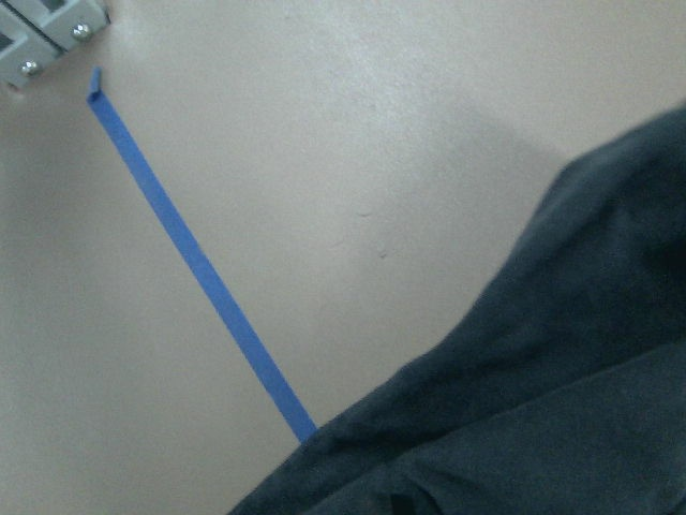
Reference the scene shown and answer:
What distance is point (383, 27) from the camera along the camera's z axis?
0.813ft

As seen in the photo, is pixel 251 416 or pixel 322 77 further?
pixel 322 77

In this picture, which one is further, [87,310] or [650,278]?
[87,310]

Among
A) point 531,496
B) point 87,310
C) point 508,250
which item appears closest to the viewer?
point 531,496

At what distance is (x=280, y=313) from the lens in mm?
229

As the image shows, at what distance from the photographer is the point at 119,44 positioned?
0.26 meters

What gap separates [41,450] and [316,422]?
0.13 metres

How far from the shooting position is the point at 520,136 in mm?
229

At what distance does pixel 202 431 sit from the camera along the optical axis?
0.730 ft

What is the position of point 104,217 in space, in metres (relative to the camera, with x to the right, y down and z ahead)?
(-0.120, -0.019, 0.247)

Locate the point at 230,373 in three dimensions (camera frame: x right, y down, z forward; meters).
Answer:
(-0.052, 0.054, 0.226)

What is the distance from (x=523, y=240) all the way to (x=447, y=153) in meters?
0.05

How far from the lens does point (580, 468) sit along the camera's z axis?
0.19 meters

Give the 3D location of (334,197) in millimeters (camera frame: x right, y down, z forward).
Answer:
(-4, -28, 236)

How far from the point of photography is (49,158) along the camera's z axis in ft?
0.84

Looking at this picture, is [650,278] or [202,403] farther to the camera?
[202,403]

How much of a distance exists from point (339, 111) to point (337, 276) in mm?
82

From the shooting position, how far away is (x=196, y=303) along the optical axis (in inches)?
9.22

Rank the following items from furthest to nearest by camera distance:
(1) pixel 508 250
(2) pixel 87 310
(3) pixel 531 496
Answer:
(2) pixel 87 310 → (1) pixel 508 250 → (3) pixel 531 496

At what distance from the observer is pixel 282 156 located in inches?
9.53

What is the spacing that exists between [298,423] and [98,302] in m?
0.11

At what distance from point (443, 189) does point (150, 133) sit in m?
0.15

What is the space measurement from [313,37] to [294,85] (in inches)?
1.08
